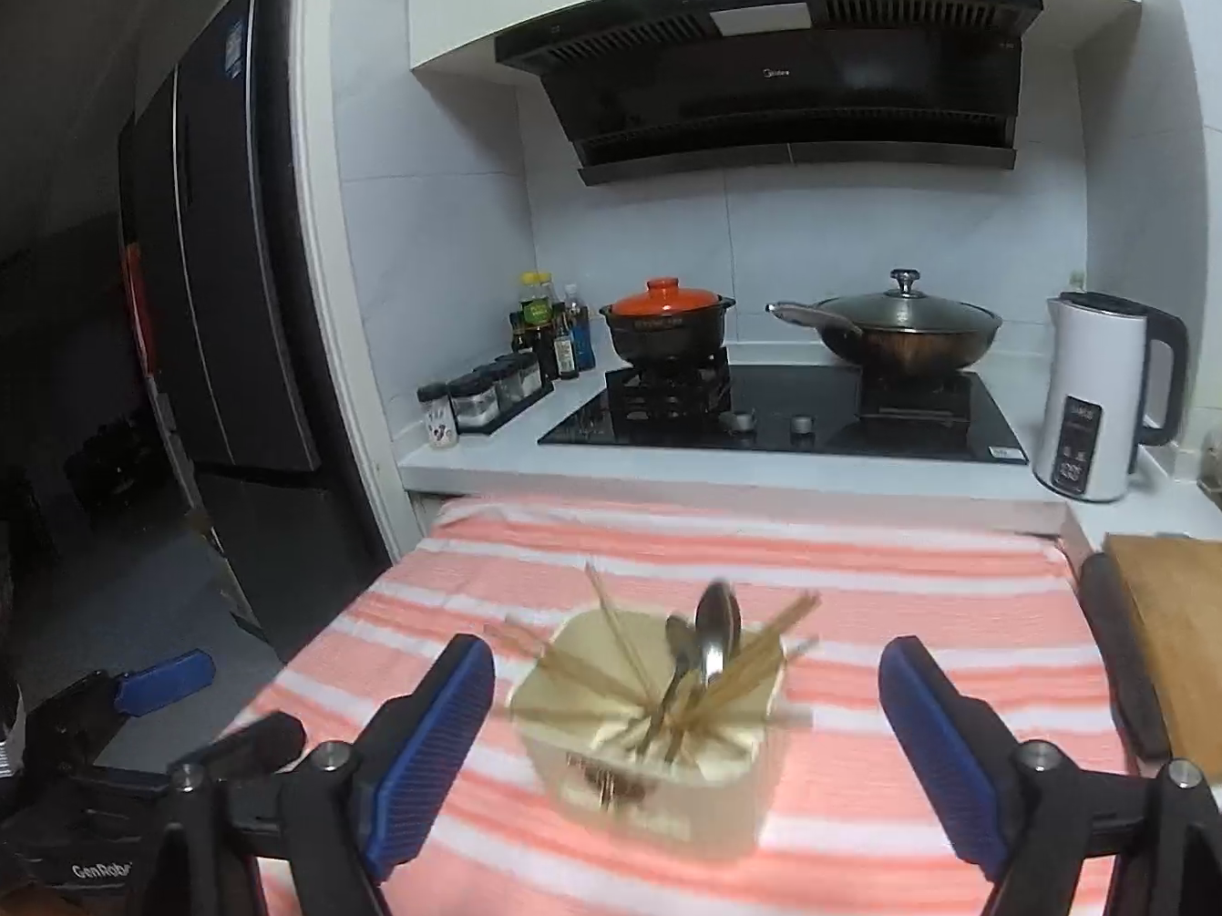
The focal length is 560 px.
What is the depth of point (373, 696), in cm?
48.1
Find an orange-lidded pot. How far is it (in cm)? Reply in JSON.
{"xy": [667, 318], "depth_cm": 90.1}
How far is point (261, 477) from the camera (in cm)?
101.8
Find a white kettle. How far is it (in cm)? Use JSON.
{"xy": [1100, 396], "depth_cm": 51.4}
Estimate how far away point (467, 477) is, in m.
0.851
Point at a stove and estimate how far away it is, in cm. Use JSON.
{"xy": [785, 418], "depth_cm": 88.9}
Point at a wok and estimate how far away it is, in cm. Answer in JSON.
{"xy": [904, 327], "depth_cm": 72.7}
